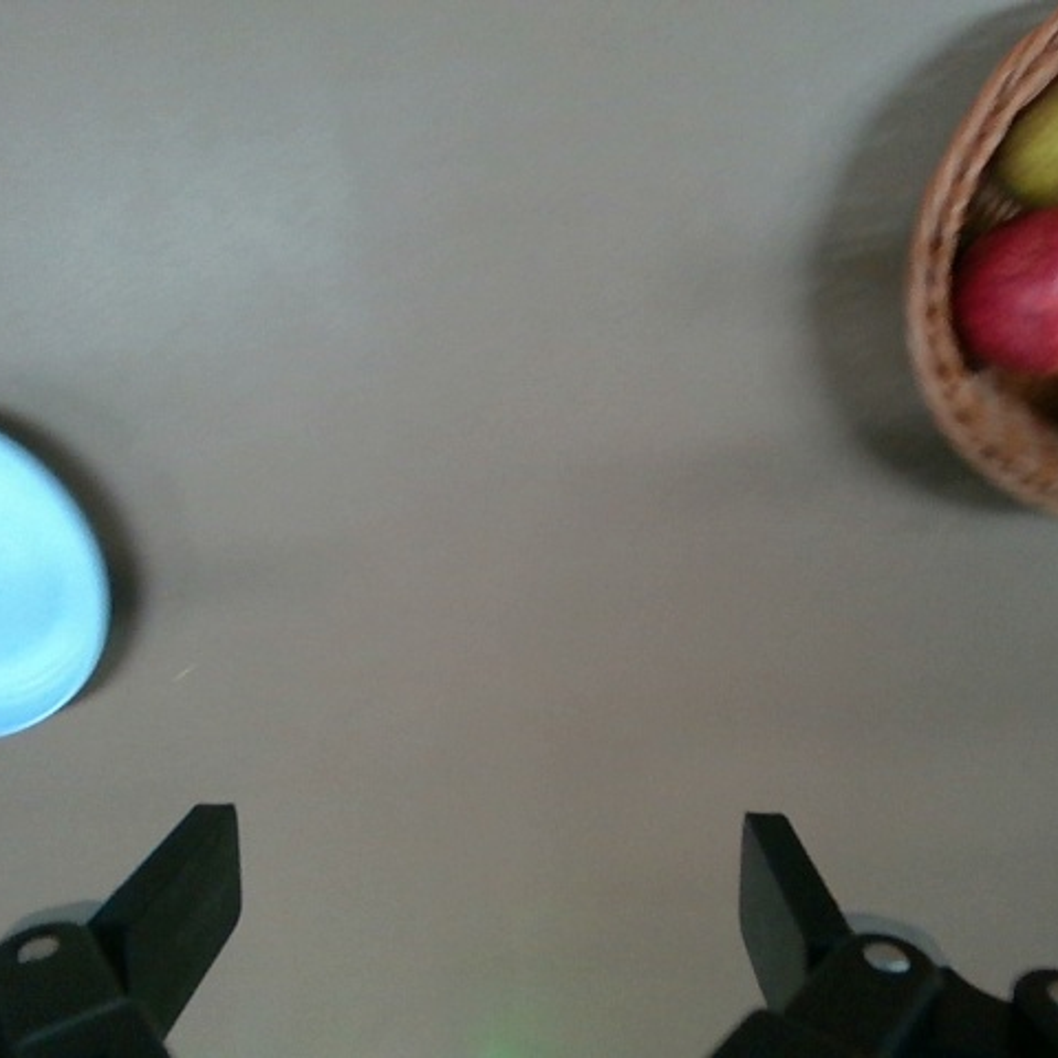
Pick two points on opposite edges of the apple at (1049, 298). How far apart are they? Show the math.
True size ≈ 7.1 cm
Opposite edges: (1049, 208), (1049, 375)
Size in pixels = 375 - 208 = 167 px
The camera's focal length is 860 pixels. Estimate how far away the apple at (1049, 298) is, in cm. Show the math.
Depth = focal length · true size / size in pixels = 860 · 7.1 / 167 = 36.6 cm
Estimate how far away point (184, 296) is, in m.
0.441
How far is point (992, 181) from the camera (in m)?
0.383
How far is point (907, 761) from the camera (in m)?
0.521
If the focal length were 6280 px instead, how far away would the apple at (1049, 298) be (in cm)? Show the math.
Depth = focal length · true size / size in pixels = 6280 · 7.1 / 167 = 267.0 cm
